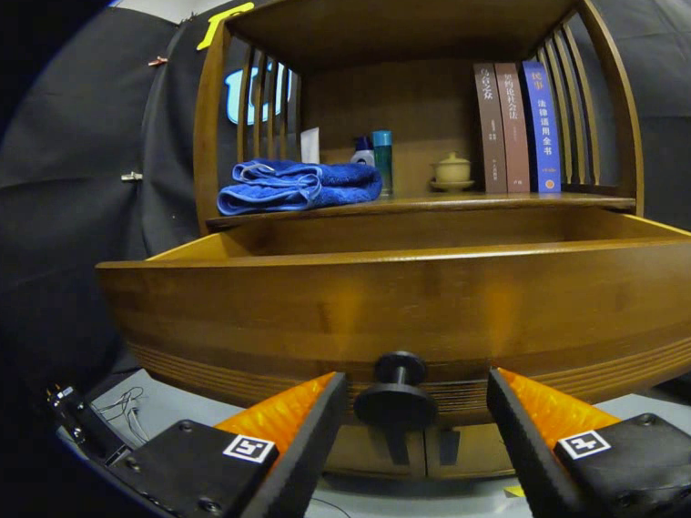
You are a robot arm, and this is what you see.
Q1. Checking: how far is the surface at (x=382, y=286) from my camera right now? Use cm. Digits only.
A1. 14.3

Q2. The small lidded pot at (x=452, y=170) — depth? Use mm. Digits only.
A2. 491

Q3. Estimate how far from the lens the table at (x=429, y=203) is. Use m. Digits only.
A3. 0.283

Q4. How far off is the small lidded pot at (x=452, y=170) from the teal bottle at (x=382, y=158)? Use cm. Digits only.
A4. 13.4

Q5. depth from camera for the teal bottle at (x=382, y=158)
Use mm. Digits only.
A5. 534

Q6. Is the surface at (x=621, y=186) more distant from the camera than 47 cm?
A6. nope

